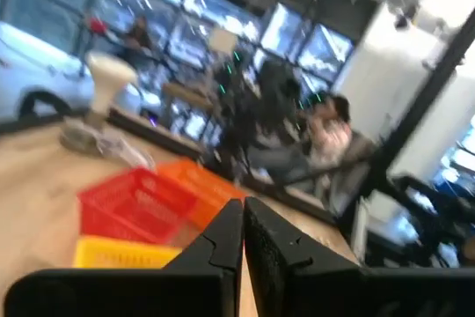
<question>If this photo were flipped top-to-bottom, on which side of centre would the yellow basket near x=103, y=254 be: left or right?</question>
<answer>left</answer>
<question>If this image were split down the middle into two tiles, which tile would lack the part of the yellow basket near x=103, y=254, right or left?</question>
<answer>right</answer>
